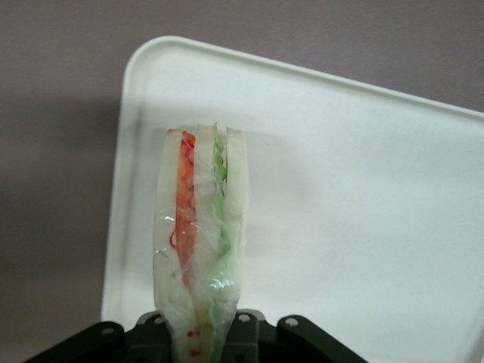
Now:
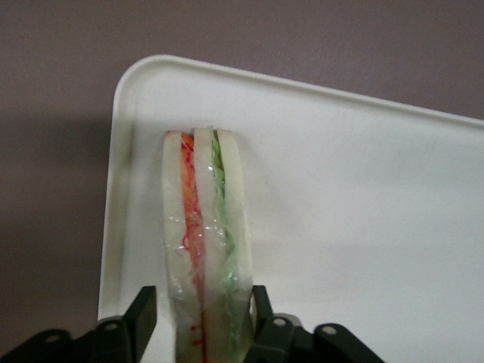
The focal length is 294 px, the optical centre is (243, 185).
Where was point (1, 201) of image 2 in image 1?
[17, 170]
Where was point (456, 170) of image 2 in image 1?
[443, 156]
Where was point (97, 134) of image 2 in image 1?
[107, 110]
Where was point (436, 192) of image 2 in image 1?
[423, 176]
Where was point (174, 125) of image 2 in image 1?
[180, 105]
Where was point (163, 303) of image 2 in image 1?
hidden
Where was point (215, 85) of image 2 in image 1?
[219, 67]
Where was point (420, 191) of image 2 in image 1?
[408, 175]
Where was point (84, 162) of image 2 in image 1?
[94, 136]
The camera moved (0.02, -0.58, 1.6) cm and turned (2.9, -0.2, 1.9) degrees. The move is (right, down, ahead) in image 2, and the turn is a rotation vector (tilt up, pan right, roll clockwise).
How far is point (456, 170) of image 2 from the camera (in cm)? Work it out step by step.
In image 1: (443, 156)
Lens distortion: small
Corrected for the turn = (443, 156) rotated by (-2.9, 0.2, -1.9) degrees = (443, 164)
Shift in x = 443 - 456 = -13 px
Pixels from centre = 443 - 243 = 200 px
Depth = (focal length * move right - pixels from centre * move ahead) / shift = (294 * 0.02 - 200 * 1.6) / (-13) = (5.88 - 320) / (-13) = -314.12 / (-13) = 24.2 cm
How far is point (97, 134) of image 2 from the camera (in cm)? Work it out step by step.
In image 1: (107, 110)
Lens distortion: small
Corrected for the turn = (107, 110) rotated by (-2.9, 0.2, -1.9) degrees = (108, 130)
Shift in x = 108 - 97 = 11 px
Pixels from centre = 108 - 243 = -135 px
Depth = (focal length * move right - pixels from centre * move ahead) / shift = (294 * 0.02 - (-135) * 1.6) / 11 = (5.88 - (-216)) / 11 = 221.88 / 11 = 20.2 cm
